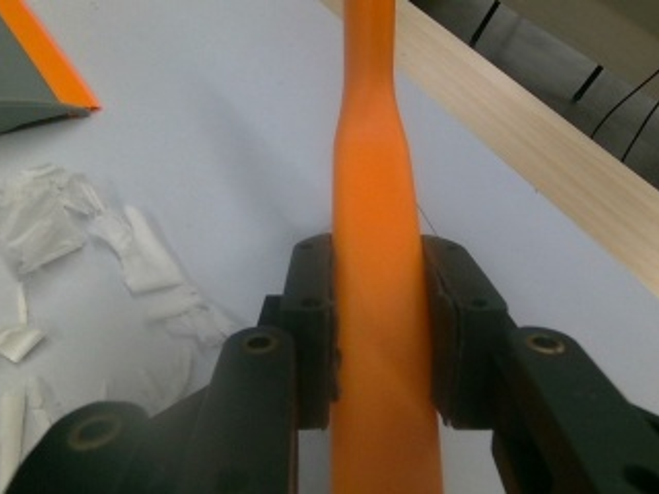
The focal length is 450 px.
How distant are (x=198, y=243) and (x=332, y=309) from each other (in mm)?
117

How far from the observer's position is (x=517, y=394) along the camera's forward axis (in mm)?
64

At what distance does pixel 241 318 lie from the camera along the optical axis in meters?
0.169

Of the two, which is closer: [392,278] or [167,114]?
[392,278]

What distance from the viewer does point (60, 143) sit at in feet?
0.671

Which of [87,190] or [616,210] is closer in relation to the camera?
[87,190]

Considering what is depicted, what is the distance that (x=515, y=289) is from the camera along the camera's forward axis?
0.194m

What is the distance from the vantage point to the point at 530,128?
0.963ft

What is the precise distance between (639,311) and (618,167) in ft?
0.428

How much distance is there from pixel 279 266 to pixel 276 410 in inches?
5.09

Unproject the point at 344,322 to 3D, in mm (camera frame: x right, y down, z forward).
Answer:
(3, 15, 87)

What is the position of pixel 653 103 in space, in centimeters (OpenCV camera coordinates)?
(79.3, -35.0, 107.1)

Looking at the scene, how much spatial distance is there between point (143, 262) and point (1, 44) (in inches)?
5.94

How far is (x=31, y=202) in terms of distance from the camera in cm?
18.1

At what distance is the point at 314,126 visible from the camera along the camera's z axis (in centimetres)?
23.4

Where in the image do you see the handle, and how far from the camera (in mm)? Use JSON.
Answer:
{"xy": [375, 309], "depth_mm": 87}

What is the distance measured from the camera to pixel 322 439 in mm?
145

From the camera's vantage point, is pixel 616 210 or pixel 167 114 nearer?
pixel 167 114
